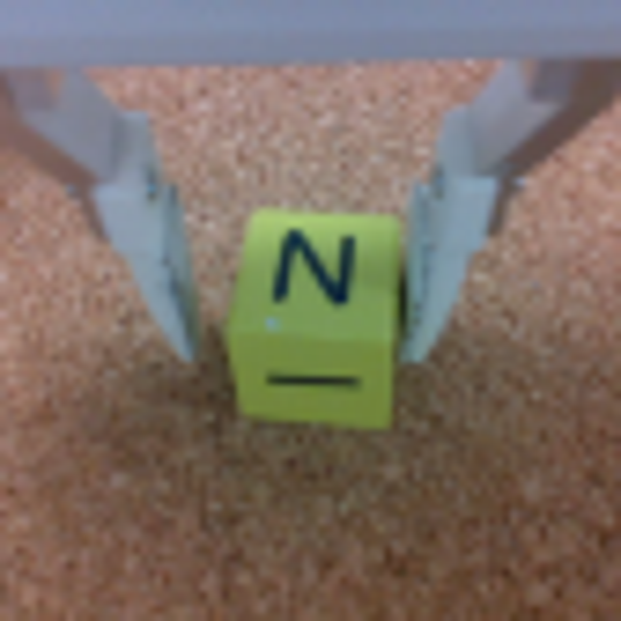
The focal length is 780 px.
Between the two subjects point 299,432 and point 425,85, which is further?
point 425,85

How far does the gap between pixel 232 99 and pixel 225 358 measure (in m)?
0.11

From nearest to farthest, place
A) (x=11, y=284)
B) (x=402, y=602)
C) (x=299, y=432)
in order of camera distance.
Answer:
(x=402, y=602) → (x=299, y=432) → (x=11, y=284)

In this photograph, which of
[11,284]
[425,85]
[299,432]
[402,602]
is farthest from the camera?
[425,85]

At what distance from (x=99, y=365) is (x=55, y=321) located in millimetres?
21

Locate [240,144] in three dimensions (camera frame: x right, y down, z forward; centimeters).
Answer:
(-2.5, -5.5, 25.3)

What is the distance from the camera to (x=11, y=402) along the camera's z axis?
19.5cm

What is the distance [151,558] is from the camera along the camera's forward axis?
0.17 metres

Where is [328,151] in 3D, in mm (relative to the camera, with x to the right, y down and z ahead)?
(4, -51, 249)

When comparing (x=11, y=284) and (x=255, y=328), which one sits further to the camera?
(x=11, y=284)

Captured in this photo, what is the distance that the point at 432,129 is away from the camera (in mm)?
253

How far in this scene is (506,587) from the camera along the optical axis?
161 millimetres

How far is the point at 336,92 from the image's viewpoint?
26.7 centimetres

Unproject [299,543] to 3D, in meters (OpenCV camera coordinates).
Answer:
(-0.004, 0.050, 0.168)

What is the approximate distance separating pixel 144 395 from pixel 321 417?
0.04 metres

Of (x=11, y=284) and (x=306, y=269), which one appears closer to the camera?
(x=306, y=269)

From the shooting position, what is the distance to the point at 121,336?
0.21 metres

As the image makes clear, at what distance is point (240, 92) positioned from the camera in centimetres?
27.0

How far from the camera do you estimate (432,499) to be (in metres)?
0.17

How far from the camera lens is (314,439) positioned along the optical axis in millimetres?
184

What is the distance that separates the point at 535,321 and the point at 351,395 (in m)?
0.06

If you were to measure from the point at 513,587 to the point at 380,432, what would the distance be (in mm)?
44
